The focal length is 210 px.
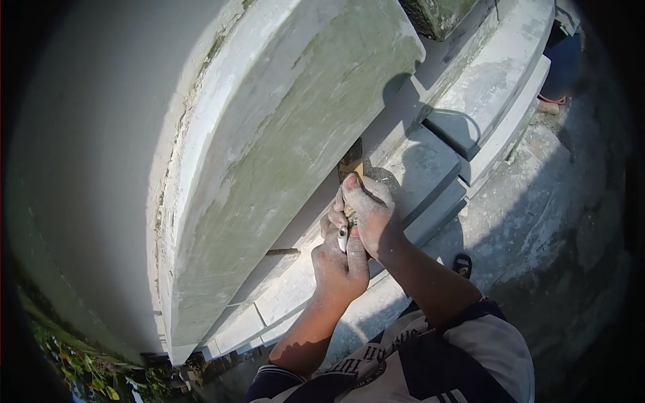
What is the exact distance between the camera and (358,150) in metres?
0.238

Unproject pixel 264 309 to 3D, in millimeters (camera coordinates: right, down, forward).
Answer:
(-157, 289, 490)

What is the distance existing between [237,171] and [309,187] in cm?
4.9

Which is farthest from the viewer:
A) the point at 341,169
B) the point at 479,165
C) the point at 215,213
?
the point at 479,165

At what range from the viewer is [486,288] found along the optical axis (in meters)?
0.868

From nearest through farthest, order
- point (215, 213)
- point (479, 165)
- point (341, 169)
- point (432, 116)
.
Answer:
1. point (215, 213)
2. point (341, 169)
3. point (432, 116)
4. point (479, 165)

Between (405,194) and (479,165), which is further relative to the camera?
(479,165)

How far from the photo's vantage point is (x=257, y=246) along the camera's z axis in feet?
0.487

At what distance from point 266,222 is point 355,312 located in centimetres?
157.1

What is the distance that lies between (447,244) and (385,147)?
109.4cm

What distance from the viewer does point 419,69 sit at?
0.192 metres

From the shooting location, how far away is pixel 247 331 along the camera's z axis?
0.538 metres

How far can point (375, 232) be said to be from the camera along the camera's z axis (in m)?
0.215

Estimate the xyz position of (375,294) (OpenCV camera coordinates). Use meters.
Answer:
(0.375, 0.653, 1.345)

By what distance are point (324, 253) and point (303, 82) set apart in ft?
0.664

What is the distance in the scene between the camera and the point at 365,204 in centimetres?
22.1

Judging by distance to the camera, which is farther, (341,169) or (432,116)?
(432,116)

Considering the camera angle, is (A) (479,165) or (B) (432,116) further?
(A) (479,165)

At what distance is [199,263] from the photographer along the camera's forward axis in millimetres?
124

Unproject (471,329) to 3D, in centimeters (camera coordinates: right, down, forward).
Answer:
(20.5, 17.4, 18.8)

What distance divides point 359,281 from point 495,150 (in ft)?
1.634

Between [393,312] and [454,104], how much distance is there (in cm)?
140.4

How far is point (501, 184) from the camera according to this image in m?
0.880
